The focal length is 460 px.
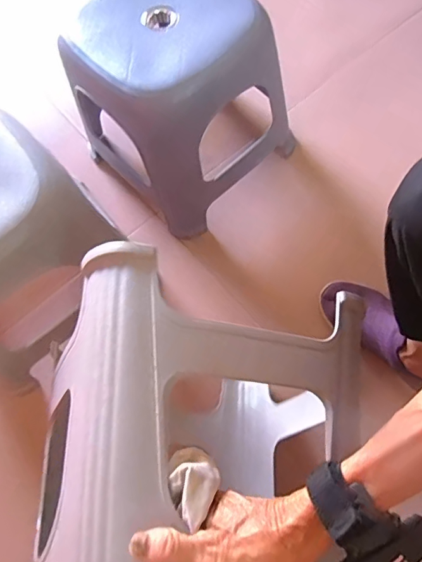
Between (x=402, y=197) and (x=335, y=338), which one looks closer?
(x=402, y=197)

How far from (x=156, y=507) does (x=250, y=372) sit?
129 mm

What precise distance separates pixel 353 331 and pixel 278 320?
315 mm

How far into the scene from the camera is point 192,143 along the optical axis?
2.175 feet

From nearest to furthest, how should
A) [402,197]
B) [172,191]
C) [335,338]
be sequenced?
[402,197] → [335,338] → [172,191]

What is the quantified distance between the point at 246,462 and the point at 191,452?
9.55 inches

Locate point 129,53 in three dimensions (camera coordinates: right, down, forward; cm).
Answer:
(-10.9, -30.5, 60.9)

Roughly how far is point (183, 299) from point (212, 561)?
0.504 metres

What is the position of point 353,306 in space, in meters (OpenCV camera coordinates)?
(0.158, 0.028, 0.495)

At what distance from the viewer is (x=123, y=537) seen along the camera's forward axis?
0.332m

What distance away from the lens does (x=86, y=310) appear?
42.1 centimetres

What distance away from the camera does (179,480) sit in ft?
1.162

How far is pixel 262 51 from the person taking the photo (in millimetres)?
640

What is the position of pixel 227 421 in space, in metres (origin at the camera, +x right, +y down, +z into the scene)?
(0.024, 0.187, 0.625)

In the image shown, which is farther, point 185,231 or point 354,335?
point 185,231

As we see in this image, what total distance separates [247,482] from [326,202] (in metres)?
0.518

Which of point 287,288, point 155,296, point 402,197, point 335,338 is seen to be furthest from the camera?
point 287,288

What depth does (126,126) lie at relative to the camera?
2.070 ft

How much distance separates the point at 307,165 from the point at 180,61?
0.354 metres

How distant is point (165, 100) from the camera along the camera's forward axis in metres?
0.590

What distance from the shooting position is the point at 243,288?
81.0 cm

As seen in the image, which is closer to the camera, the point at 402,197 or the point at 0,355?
the point at 402,197

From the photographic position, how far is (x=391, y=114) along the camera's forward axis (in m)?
0.996
